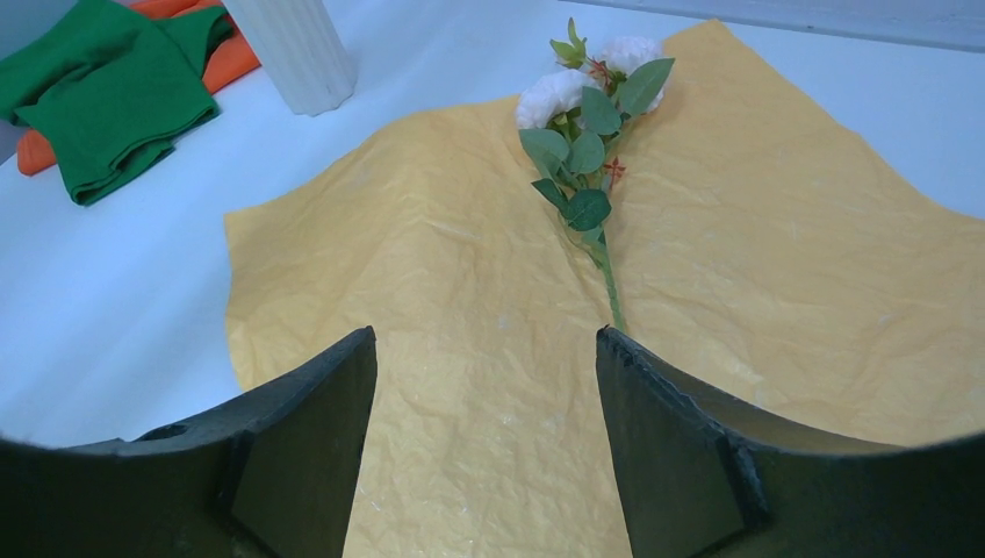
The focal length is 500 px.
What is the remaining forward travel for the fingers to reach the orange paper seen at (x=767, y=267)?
14.6 centimeters

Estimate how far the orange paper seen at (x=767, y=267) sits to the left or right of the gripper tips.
19.5 centimeters to the right

